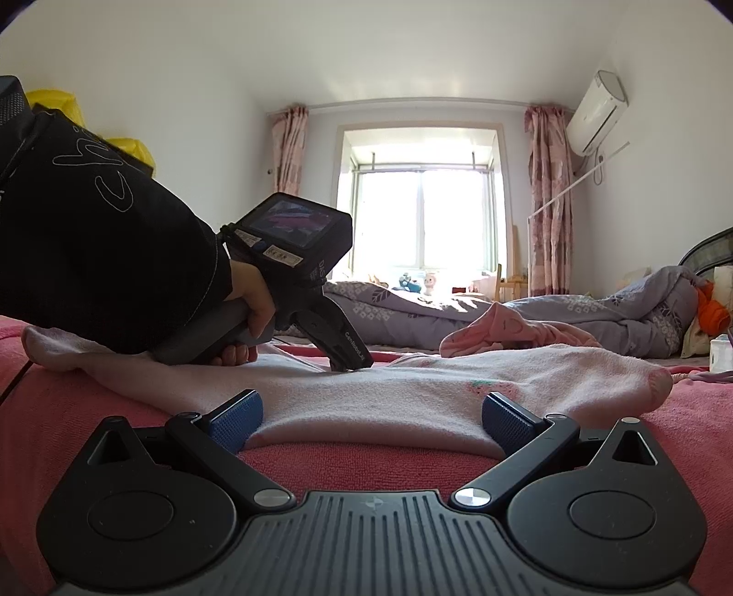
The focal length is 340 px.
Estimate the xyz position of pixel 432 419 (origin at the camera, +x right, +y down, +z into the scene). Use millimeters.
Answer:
(23, 41, 132)

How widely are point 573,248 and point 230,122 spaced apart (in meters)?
2.89

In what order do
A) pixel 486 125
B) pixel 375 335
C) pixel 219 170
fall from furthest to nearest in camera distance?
pixel 486 125
pixel 219 170
pixel 375 335

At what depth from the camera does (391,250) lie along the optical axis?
346.4 centimetres

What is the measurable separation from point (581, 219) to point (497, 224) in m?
0.89

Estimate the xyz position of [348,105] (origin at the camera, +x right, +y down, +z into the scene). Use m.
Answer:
(-0.233, -1.965, 2.759)

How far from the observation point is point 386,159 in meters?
3.39

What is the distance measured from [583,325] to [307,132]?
9.503 feet

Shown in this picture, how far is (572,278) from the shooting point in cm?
230.5

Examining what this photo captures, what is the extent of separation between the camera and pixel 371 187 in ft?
11.48

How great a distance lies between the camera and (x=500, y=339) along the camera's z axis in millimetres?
541

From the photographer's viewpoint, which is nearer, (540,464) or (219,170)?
(540,464)

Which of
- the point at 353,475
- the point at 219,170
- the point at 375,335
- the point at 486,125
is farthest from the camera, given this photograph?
the point at 486,125

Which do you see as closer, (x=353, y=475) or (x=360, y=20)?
(x=353, y=475)

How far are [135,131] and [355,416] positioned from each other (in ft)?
7.02

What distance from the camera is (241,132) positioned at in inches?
97.62

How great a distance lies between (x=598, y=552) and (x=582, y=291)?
2738mm

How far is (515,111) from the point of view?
2.54m

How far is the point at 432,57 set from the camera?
206.2 centimetres

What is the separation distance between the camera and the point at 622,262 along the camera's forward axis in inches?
74.05

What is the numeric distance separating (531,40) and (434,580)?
9.261 feet

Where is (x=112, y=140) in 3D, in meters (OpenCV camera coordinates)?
(-1.313, -0.885, 1.177)
